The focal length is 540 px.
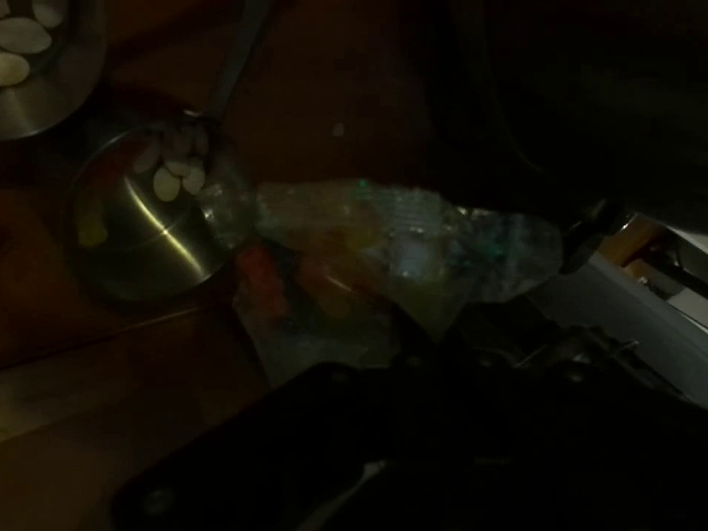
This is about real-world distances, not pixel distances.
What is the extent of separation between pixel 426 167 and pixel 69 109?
0.831 ft

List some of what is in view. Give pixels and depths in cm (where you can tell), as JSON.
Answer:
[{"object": "clear crinkled plastic bag", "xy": [410, 246]}, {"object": "larger metal cup", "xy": [15, 122], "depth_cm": 17.2}]

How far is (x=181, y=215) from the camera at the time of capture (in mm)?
256

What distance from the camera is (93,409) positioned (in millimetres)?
280

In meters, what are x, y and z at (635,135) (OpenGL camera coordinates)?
(0.134, 0.062, -0.267)

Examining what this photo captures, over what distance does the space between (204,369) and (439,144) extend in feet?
0.703

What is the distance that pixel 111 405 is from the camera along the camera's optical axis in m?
0.285

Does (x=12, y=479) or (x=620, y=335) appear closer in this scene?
(x=12, y=479)

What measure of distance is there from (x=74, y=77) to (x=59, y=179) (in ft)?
0.125

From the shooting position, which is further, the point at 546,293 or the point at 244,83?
the point at 546,293

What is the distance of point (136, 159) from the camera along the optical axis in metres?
0.232

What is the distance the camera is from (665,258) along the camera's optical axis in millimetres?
2026

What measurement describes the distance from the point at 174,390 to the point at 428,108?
229 millimetres

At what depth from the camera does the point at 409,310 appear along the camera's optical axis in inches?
6.09

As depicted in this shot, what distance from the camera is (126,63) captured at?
0.207 meters

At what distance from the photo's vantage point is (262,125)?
0.889 ft

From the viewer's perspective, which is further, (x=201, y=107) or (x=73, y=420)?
(x=73, y=420)

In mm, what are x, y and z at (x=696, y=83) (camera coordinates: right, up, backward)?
(137, 73, -226)
